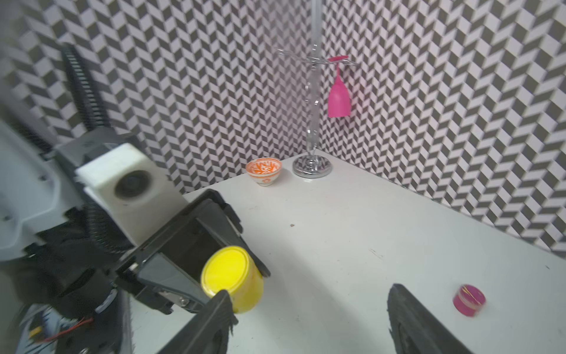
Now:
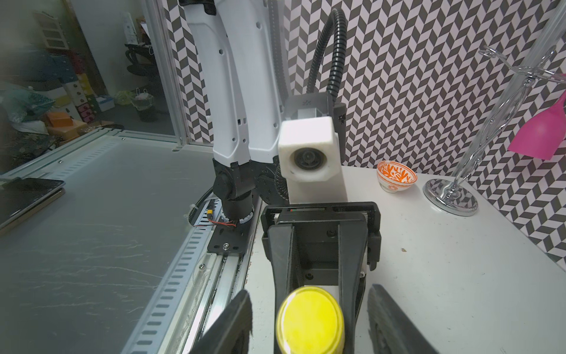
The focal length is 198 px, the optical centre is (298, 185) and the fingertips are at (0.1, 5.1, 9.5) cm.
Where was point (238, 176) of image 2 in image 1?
[50, 258]
